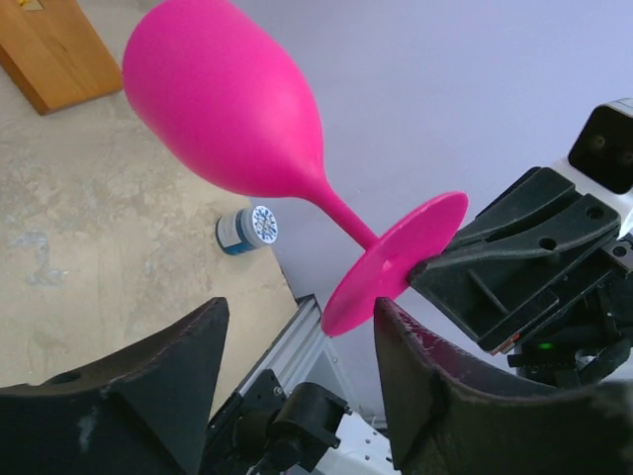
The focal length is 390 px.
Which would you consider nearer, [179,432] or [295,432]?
[179,432]

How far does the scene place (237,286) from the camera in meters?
0.592

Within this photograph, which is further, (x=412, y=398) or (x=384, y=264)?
(x=384, y=264)

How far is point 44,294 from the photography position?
0.358 metres

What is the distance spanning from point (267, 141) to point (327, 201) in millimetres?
37

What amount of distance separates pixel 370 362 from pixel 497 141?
1.546 feet

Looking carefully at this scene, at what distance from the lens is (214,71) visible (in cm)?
16.7

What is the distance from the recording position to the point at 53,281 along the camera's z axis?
367mm

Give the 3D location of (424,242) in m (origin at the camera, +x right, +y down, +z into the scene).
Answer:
(0.042, 0.001, 0.157)

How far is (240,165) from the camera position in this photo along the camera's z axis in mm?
173

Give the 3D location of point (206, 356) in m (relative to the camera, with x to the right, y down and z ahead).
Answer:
(-0.035, 0.035, 0.115)

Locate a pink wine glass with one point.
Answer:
(223, 109)

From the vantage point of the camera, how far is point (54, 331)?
14.07 inches

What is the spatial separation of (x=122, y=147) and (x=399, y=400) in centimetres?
48.4

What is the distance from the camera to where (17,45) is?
0.374m

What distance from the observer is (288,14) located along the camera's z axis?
0.571 meters

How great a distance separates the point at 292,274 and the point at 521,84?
1.584 ft
